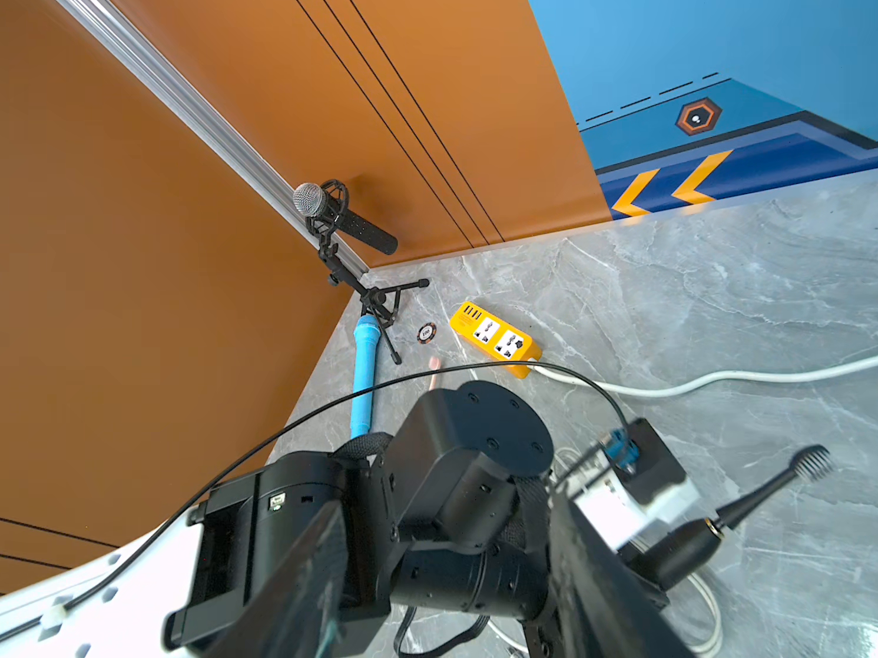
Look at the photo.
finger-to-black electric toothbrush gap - 261 millimetres
